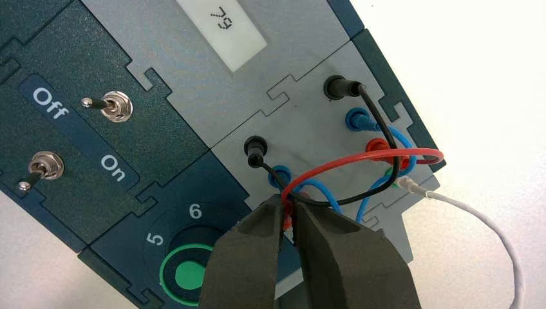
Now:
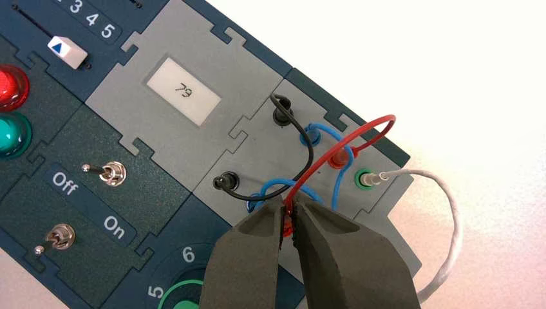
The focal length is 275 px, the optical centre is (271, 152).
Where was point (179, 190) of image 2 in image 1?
[195, 143]
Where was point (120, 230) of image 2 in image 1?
[120, 173]
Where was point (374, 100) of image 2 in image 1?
[435, 93]
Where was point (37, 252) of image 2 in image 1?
[22, 187]
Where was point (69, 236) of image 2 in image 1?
[57, 167]
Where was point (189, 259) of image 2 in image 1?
[195, 216]
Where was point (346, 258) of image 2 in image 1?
on the gripper
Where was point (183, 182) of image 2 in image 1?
[202, 135]
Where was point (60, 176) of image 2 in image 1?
[44, 93]
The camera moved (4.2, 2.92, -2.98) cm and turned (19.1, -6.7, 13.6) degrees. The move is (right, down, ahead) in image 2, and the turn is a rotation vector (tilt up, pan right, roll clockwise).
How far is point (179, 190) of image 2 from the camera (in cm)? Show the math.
Match in image 1: (195, 143)
Lens distortion: small
With the camera's turn undone = (195, 143) rotated by (-19.1, 6.7, -13.6) degrees = (237, 251)
Parallax in y = 251 - 190 = 61 px
Pixels from centre = 251 - 152 = 99 px
Depth = (focal length * move down - pixels from centre * move ahead) / parallax = (275 * 2.92 - 99 * (-2.98)) / 61 = (803 - (-295.02)) / 61 = 1098.02 / 61 = 18.0 cm
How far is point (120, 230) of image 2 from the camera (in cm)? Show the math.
Match in image 1: (120, 173)
Lens distortion: small
With the camera's turn undone = (120, 173) rotated by (-19.1, 6.7, -13.6) degrees = (167, 301)
Parallax in y = 301 - 230 = 71 px
Pixels from centre = 301 - 152 = 149 px
Depth = (focal length * move down - pixels from centre * move ahead) / parallax = (275 * 2.92 - 149 * (-2.98)) / 71 = (803 - (-444.02)) / 71 = 1247.02 / 71 = 17.6 cm
